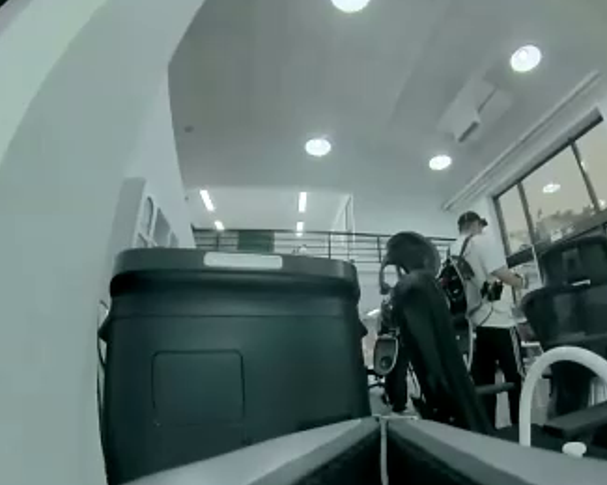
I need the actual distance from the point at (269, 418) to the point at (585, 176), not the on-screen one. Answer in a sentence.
The distance is about 5.95 m.
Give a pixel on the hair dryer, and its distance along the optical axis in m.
The camera can't see the hair dryer from here.
